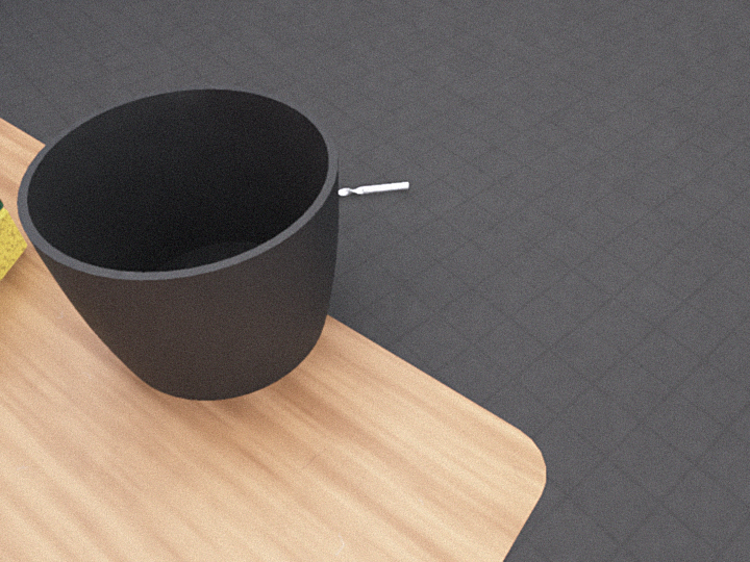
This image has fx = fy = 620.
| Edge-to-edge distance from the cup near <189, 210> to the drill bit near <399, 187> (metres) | 0.03 |
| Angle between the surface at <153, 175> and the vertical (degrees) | 6 |
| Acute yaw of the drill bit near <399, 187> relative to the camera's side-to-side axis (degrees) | 9 |
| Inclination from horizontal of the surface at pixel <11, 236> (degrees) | 90 |
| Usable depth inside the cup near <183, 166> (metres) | 0.07 |
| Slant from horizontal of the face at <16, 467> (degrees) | 0 |
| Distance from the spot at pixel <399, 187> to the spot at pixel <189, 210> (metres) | 0.10 |
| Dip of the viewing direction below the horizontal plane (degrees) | 48 |
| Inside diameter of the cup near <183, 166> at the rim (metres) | 0.09 |
